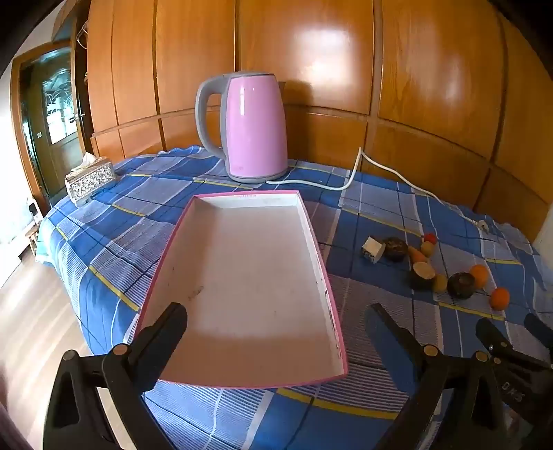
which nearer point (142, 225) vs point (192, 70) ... Point (142, 225).
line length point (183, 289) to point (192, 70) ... 0.692 m.
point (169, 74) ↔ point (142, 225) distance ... 0.612 m.
